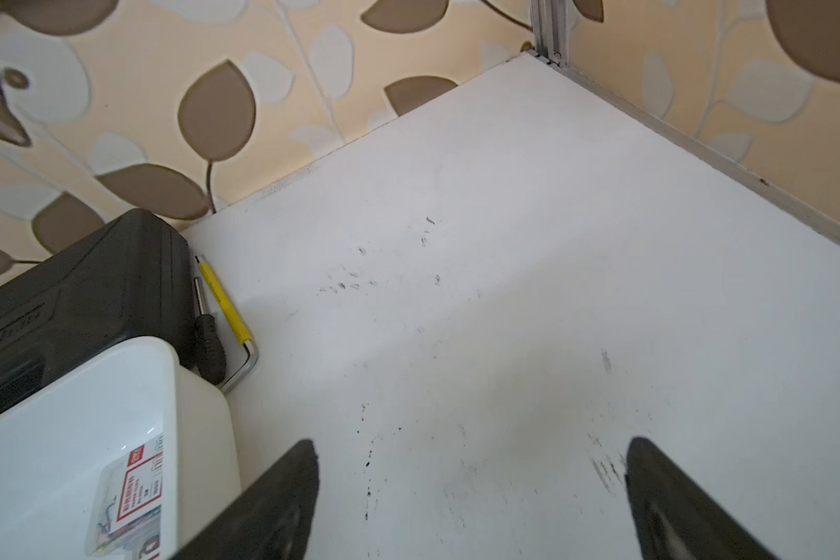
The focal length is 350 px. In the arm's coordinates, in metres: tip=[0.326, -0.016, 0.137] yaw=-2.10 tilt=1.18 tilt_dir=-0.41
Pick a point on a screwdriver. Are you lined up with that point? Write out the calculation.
Screwdriver: pixel (210, 356)
Spot straight below the gripper: (531, 521)
Offset right in the picture ~ -0.255 m
Offset up in the picture ~ 0.108 m
Picture right, in the arm's axes = (cos(yaw), sin(yaw)) = (cos(-2.10), sin(-2.10)) = (-0.505, -0.863)
Picture up, in the arm's axes = (-sin(yaw), cos(yaw)) = (0.863, -0.505)
Move = offset right * picture right + offset up * picture up = -0.255 * (-0.505, -0.863) + 0.108 * (0.863, -0.505) = (0.222, 0.166) m
New position = tip + move = (0.326, -0.016) + (0.222, 0.166) = (0.548, 0.150) m
Distance to move = sqrt(0.222**2 + 0.166**2) = 0.277 m
Lined up (within 0.02 m)? 0.277 >= 0.02, so no
